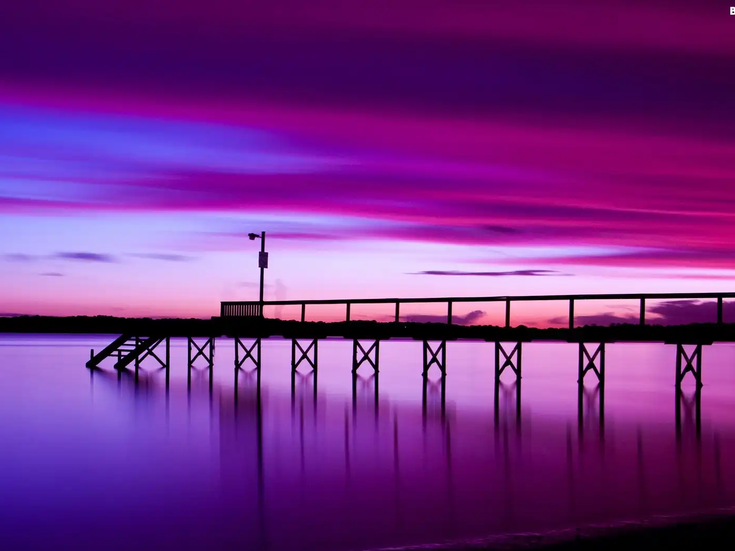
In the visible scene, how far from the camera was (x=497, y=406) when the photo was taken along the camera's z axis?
98.2 feet

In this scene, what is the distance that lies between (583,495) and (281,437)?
9.38 meters

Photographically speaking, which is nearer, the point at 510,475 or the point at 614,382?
the point at 510,475

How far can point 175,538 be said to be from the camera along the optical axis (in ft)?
38.7

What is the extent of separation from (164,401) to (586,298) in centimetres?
1587

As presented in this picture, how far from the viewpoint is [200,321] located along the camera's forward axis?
43.4 metres

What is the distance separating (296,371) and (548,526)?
44067 millimetres

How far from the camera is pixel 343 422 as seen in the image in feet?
82.1

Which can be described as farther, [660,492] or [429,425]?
[429,425]

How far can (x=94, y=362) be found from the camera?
5199 cm

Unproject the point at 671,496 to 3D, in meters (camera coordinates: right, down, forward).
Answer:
(4.89, 3.57, 14.24)

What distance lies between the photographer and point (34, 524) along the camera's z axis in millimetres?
12656

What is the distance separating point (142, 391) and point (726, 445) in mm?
24124

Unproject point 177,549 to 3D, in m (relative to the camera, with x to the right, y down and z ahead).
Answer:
(-2.44, 3.52, 11.30)

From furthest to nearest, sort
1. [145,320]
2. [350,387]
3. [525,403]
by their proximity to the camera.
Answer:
[145,320]
[350,387]
[525,403]

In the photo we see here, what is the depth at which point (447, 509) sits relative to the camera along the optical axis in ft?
43.6

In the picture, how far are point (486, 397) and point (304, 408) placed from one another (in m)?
9.34

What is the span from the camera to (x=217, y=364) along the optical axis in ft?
221

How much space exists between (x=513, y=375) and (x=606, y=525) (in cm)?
4610

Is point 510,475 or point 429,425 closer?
point 510,475

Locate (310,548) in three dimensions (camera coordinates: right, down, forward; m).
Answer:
(-0.73, 3.51, 11.35)

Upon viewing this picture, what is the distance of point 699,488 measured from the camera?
49.0 feet

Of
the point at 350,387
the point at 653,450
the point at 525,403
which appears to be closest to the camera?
the point at 653,450
